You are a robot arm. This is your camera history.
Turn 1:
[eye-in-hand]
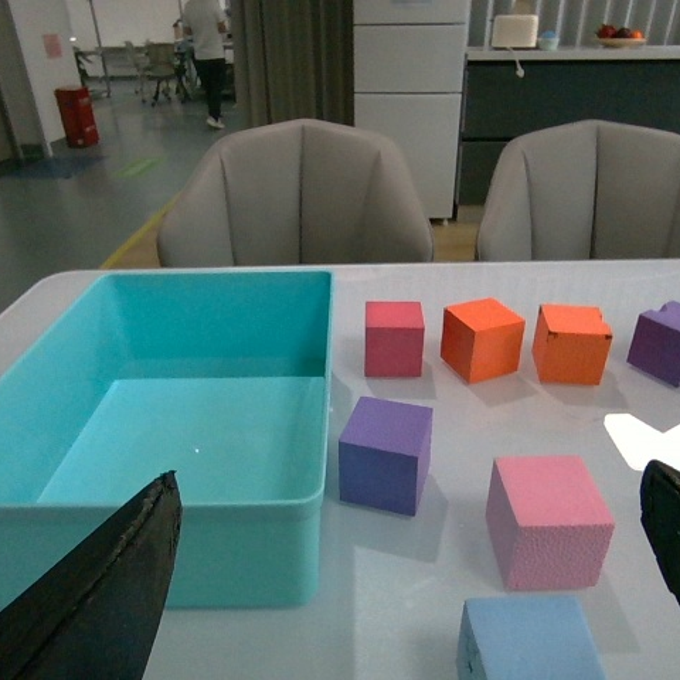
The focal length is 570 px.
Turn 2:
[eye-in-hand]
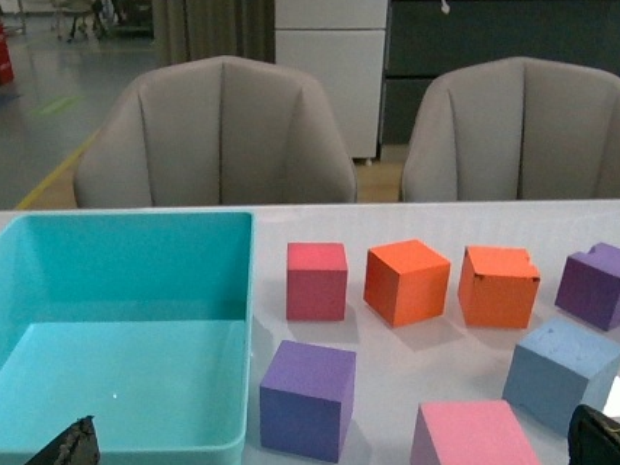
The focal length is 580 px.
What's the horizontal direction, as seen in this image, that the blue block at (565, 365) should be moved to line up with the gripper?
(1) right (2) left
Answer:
2
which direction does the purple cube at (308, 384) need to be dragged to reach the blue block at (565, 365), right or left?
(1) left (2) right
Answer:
2
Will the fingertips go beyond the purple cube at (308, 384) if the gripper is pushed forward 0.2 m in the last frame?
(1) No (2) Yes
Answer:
1
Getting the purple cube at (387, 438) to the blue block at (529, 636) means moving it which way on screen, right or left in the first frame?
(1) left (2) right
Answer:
2
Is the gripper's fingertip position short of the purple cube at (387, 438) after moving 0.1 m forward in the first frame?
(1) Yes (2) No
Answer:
1
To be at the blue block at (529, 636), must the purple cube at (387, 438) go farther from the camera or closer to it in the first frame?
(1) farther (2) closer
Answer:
2
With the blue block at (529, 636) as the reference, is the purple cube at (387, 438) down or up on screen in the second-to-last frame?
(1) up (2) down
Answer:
1
